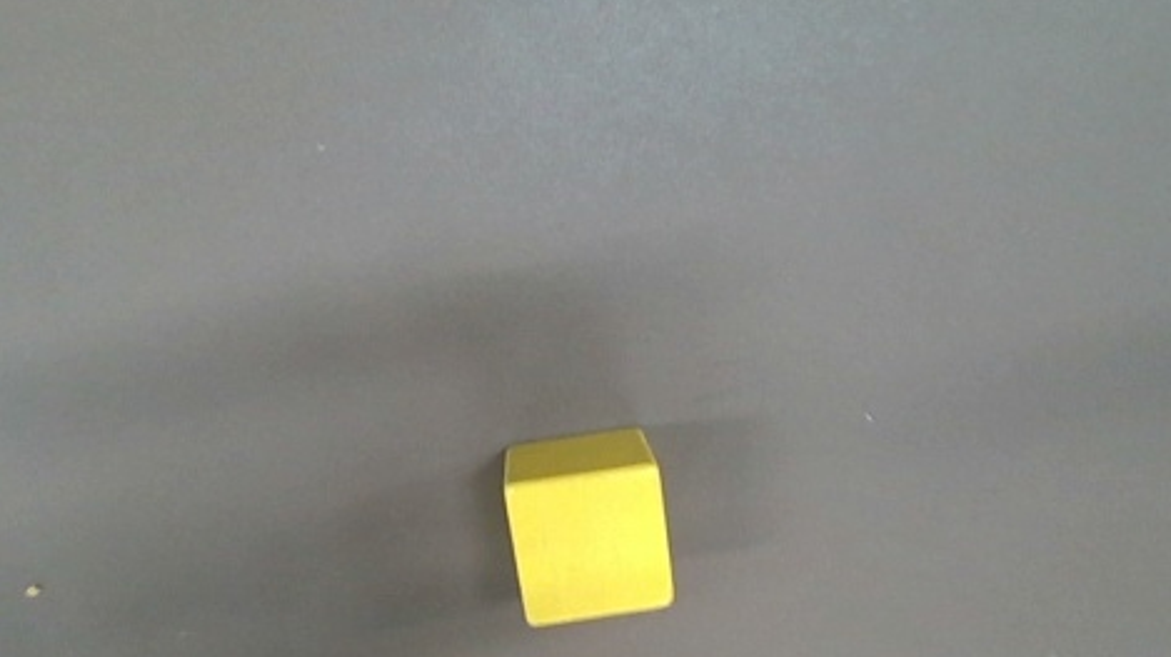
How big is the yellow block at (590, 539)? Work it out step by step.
Actual span ≈ 6.1 cm
Edge pixels: (575, 438), (602, 616)
Span in the image = sqrt((602 - 575)^2 + (616 - 438)^2) = 180 px
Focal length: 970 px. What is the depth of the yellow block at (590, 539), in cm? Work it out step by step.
Depth = focal length * actual span / span in the image = 970 * 6.1 / 180 = 32.9 cm
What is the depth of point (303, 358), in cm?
33.2
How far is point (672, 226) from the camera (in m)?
0.32
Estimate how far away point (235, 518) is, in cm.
34.9
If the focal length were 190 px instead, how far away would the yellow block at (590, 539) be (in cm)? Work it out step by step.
Depth = focal length * actual span / span in the image = 190 * 6.1 / 180 = 6.4 cm
